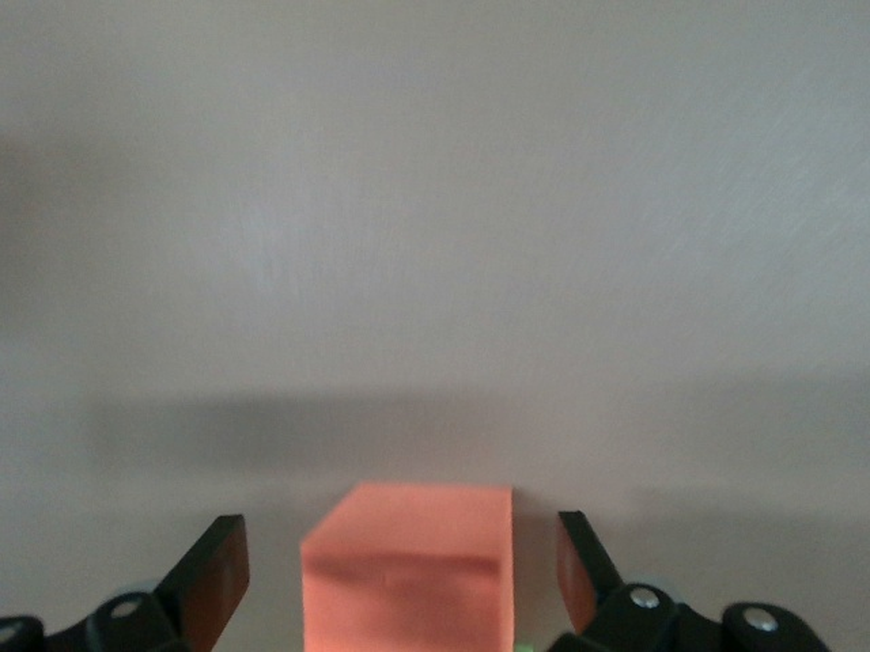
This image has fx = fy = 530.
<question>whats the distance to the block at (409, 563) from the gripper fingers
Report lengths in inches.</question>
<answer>0.7</answer>
